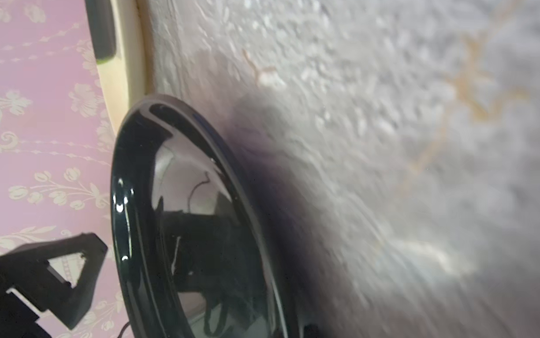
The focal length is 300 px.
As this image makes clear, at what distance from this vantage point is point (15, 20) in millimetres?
454

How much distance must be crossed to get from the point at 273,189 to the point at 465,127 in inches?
2.48

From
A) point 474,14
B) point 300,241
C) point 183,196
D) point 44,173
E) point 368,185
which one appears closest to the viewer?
point 474,14

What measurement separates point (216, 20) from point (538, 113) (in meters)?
0.10

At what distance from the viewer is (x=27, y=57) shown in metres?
0.47

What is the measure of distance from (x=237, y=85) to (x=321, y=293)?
72 millimetres

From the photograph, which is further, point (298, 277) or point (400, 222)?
point (298, 277)

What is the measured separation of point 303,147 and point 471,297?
0.05 meters

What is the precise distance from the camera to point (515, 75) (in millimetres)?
40

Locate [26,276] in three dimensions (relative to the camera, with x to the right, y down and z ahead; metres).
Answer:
(-0.166, 0.069, 0.215)

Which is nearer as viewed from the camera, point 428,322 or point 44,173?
point 428,322

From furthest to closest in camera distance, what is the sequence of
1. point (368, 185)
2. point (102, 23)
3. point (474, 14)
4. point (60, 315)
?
point (102, 23)
point (60, 315)
point (368, 185)
point (474, 14)

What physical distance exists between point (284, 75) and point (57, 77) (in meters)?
0.54

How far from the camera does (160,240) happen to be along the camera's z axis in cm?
18.1

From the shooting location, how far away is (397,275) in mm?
63

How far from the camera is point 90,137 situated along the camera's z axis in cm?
54.3

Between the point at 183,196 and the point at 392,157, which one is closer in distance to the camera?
the point at 392,157

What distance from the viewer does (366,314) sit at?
73 millimetres

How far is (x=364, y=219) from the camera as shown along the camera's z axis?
0.07 metres

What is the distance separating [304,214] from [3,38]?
1.847 ft

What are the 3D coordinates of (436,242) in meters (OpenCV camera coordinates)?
(0.032, 0.013, 0.054)

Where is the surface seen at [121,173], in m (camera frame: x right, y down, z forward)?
(-0.081, 0.002, 0.170)

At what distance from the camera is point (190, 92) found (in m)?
0.15
